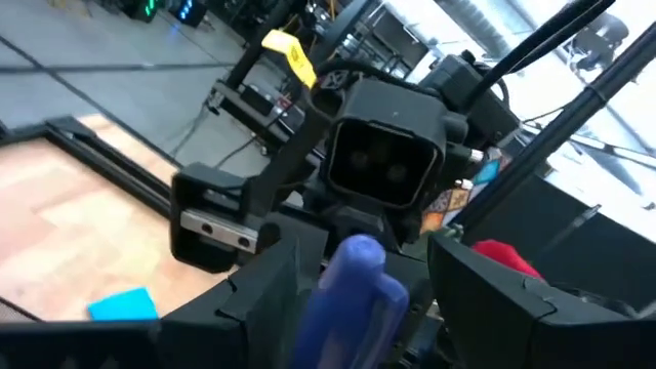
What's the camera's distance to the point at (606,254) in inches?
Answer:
94.6 inches, roughly.
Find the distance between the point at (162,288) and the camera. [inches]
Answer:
20.5 inches, roughly.
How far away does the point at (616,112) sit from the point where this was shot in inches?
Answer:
I'd say 137.2 inches.
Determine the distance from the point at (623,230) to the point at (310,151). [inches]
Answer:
I get 113.8 inches.
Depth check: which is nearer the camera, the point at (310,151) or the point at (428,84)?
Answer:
Pretty sure it's the point at (428,84).
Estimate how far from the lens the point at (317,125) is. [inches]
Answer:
22.4 inches or so.
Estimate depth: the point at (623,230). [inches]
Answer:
95.6 inches from the camera.
